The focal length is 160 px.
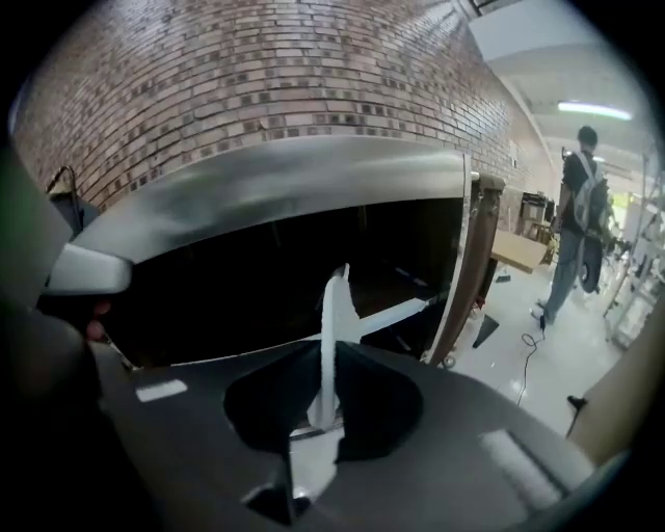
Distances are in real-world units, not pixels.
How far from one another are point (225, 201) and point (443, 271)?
419mm

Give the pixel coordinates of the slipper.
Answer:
(334,311)

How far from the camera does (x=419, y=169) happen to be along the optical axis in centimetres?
17.8

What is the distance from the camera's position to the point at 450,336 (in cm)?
49.9

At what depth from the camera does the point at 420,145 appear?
6.52 inches

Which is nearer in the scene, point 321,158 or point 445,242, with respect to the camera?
point 321,158

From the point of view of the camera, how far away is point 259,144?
0.119m

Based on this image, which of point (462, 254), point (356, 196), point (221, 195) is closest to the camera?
point (221, 195)

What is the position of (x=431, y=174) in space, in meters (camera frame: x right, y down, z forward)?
(0.142, -0.128, 0.186)

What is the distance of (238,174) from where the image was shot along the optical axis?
123 mm

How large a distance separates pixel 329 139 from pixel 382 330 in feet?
2.182

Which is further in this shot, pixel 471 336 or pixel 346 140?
pixel 471 336

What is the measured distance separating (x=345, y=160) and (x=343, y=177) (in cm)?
1.8

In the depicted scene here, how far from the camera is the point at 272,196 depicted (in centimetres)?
14.1

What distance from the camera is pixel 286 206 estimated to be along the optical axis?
0.148 metres

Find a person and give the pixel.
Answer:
[576,209]

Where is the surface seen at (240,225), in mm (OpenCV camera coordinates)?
(-91, -37, 140)

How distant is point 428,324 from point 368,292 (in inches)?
8.51

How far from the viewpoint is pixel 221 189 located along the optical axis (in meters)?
0.123
